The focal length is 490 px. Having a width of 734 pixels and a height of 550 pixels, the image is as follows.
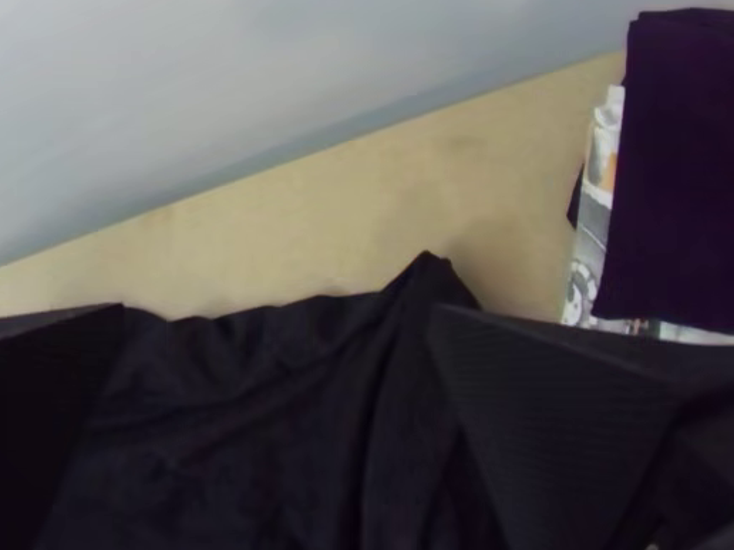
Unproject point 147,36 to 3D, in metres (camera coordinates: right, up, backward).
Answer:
(-0.173, 0.189, -0.328)

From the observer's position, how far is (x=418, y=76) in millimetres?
431

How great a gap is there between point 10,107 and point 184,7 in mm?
204

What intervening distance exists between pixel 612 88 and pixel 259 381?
12.48 inches

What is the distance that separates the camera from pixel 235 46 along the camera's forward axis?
1.180 feet

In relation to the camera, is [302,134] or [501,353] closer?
[501,353]

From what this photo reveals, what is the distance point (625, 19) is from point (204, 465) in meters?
0.56

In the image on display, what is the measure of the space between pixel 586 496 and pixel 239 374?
31.8 cm

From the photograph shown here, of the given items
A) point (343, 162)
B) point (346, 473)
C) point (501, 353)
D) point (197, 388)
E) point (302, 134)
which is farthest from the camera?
point (302, 134)

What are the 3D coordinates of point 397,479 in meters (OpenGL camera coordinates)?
(0.020, -0.112, -0.250)

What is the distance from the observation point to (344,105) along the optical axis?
1.469 feet

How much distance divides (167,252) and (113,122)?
138mm

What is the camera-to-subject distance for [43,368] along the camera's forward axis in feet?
0.21

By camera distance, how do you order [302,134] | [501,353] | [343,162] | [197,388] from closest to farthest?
[501,353], [197,388], [343,162], [302,134]

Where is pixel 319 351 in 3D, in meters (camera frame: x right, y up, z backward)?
(-0.032, -0.053, -0.335)

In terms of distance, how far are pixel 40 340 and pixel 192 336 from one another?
0.33 metres

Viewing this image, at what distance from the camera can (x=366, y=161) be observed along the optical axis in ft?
1.35

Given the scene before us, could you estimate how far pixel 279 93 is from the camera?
41.6cm

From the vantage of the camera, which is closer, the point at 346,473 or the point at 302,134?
the point at 346,473

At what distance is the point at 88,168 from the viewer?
44.8 centimetres

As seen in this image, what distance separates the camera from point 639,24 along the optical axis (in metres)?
0.21

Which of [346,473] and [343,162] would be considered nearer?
[346,473]

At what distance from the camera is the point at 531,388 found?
0.08 meters
